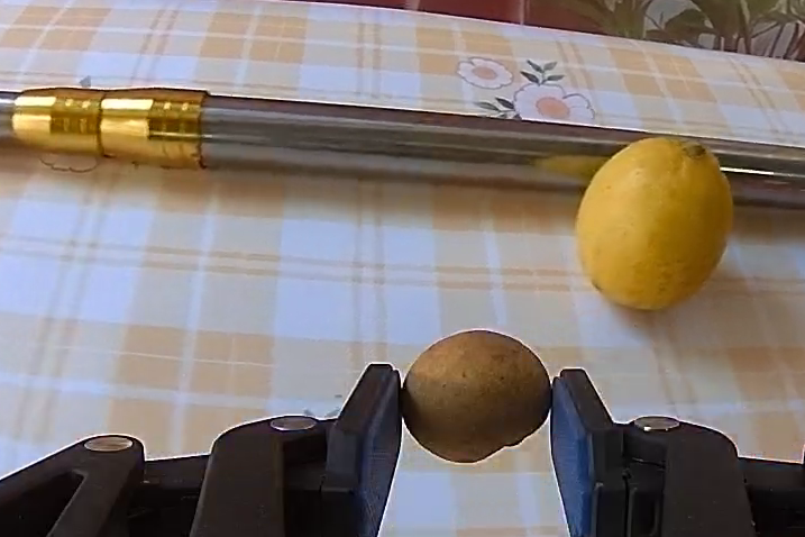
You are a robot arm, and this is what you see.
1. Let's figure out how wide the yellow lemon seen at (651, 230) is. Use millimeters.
51 mm
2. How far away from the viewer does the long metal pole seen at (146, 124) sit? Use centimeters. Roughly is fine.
30 cm
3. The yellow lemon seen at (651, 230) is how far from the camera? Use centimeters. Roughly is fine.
28 cm
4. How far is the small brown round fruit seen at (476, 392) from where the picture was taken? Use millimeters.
132 mm
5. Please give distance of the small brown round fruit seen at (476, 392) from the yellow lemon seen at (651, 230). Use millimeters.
156 mm
